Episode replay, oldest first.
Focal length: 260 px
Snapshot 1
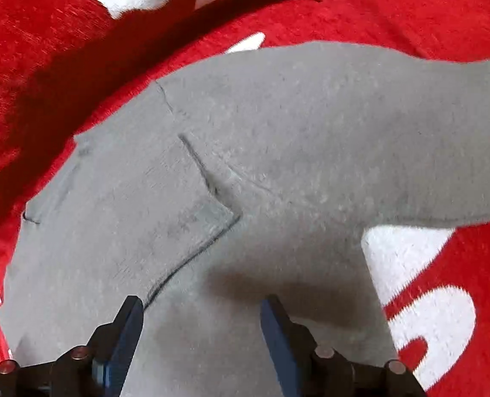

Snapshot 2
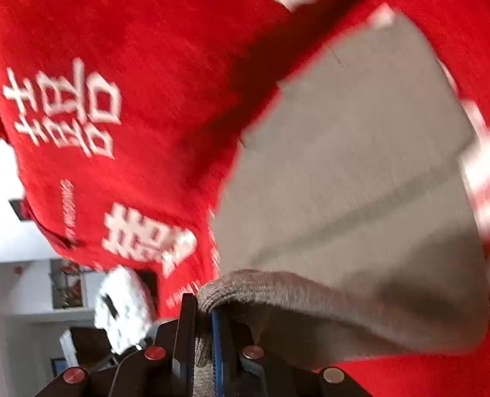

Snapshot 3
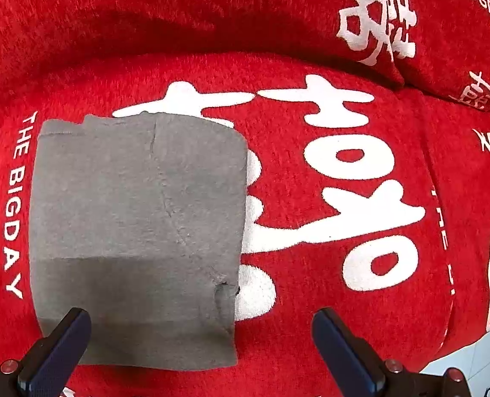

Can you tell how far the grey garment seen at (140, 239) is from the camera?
9.4 inches
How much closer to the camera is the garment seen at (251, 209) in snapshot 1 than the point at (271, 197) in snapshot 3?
5.5 inches
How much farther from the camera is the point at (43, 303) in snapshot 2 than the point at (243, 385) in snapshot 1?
80.2 inches
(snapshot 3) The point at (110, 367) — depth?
9.1 inches
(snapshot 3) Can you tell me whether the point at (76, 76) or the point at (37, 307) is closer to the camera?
the point at (37, 307)
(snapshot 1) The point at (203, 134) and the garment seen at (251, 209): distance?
2.6 inches
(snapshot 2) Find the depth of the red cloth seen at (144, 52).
12.2 inches
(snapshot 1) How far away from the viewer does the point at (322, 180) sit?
5.8 inches
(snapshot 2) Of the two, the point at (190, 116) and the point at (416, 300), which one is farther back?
the point at (190, 116)
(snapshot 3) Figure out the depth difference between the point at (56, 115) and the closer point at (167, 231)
3.4 inches
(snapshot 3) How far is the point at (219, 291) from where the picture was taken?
9.4 inches
